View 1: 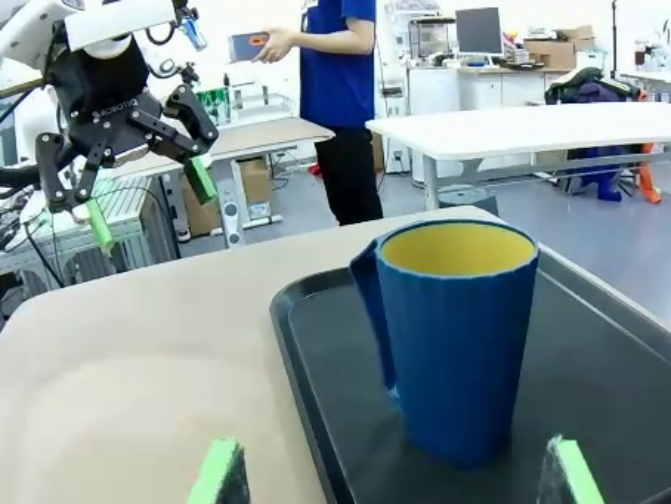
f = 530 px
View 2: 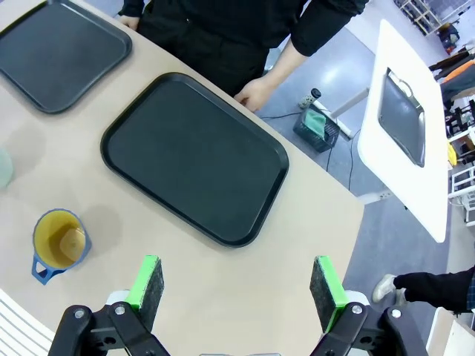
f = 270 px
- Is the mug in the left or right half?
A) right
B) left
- B
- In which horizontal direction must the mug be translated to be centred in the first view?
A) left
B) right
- A
